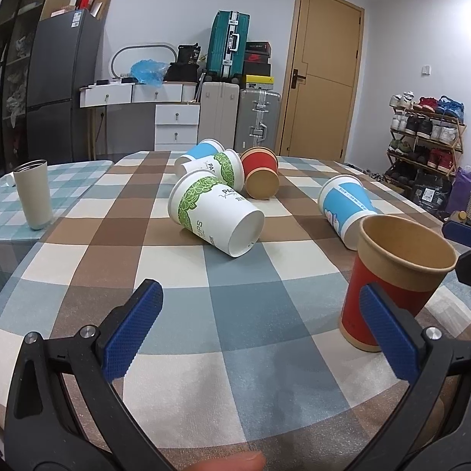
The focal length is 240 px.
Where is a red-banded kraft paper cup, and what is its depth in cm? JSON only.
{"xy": [259, 162], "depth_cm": 37.8}
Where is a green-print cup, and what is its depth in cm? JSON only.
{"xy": [224, 165], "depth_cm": 34.3}
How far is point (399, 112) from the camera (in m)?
1.75
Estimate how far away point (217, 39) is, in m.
1.48
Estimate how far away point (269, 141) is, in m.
1.93
